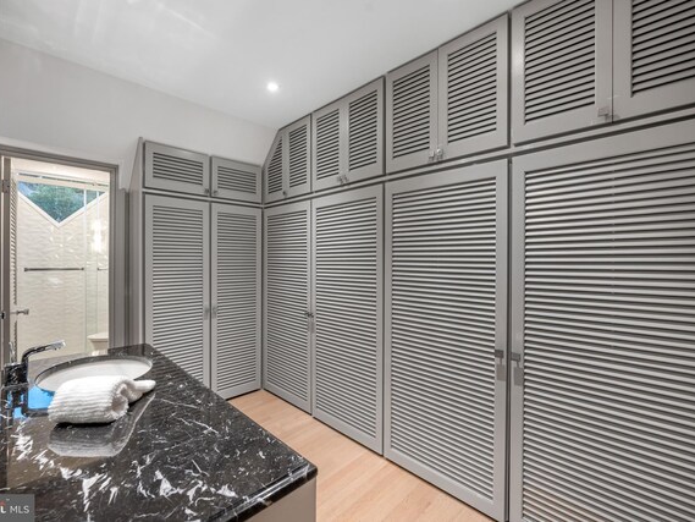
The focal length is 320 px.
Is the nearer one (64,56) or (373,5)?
(373,5)

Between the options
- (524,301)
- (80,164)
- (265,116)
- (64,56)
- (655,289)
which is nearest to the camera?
(655,289)

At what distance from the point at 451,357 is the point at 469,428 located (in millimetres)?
360

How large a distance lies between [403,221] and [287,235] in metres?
1.20

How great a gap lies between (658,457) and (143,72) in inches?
129

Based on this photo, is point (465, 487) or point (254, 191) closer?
point (465, 487)

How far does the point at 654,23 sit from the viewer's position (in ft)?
3.93

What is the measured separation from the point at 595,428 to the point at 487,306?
2.04 ft

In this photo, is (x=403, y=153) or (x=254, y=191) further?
(x=254, y=191)

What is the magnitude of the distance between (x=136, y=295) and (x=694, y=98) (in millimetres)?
3173

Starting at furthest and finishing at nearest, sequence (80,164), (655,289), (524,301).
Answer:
1. (80,164)
2. (524,301)
3. (655,289)

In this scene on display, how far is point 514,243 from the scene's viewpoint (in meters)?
1.52

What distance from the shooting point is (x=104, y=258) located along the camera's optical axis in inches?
97.3

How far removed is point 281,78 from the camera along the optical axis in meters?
2.12

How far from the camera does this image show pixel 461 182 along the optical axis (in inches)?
67.0

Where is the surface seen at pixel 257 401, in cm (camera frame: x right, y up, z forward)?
(-82, -126, 283)

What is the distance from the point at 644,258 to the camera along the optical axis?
4.01ft

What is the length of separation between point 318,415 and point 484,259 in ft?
5.89

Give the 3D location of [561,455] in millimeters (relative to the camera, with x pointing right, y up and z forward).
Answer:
(915, -834, 1383)

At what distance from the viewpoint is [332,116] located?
239 cm

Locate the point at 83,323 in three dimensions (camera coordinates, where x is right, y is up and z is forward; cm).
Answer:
(-211, -50, 248)

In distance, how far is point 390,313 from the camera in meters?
2.03

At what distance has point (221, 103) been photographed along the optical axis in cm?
246
